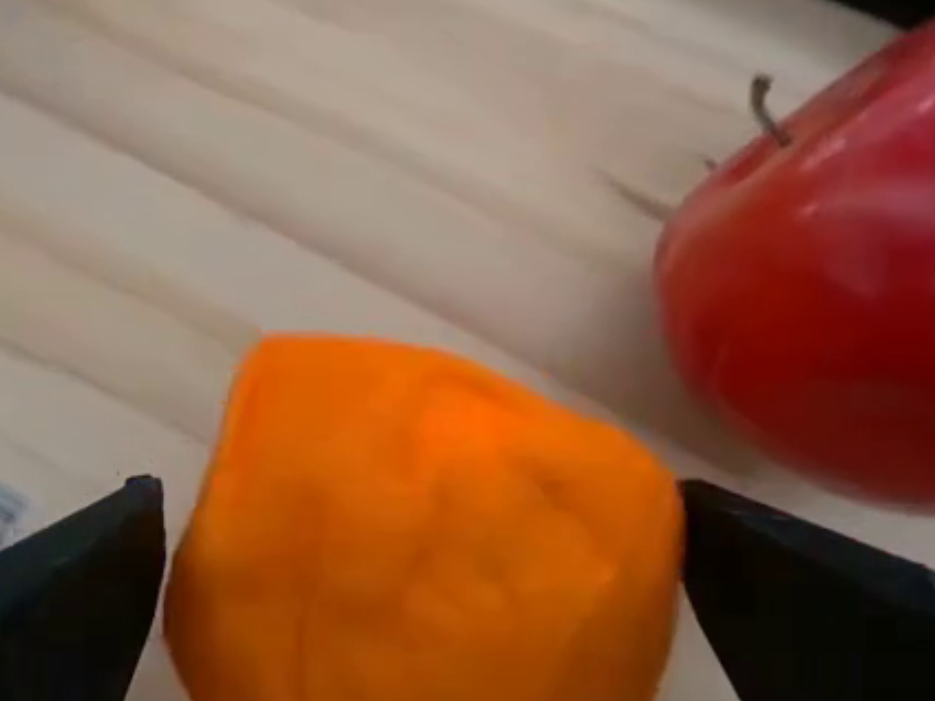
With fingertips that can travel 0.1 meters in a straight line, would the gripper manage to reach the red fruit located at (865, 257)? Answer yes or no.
yes

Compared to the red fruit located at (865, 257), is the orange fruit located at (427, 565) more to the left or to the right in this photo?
left

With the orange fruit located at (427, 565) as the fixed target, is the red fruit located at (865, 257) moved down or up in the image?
down

